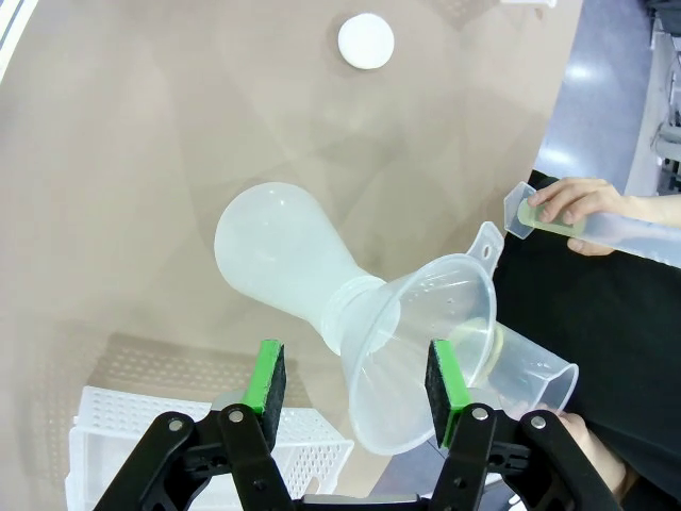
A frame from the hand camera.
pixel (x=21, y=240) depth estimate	231 mm
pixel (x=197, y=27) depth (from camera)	252 mm
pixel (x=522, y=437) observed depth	90 mm
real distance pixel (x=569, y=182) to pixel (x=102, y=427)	490 mm
